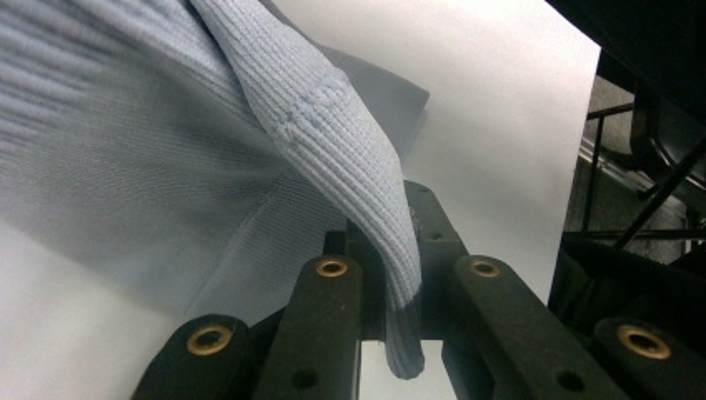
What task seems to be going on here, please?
Handling a garment, perhaps folding it
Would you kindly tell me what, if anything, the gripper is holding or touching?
The gripper appears to be holding a ribbed edge of light blue fabric between its dark fingers.
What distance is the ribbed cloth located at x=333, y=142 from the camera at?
The depth is 8.0 cm.
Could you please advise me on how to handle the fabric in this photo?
Grip it gently and move it slowly so that the knit doesn't snag or stretch.
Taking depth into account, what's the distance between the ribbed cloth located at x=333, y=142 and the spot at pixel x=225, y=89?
That's roughly 3.0 cm.
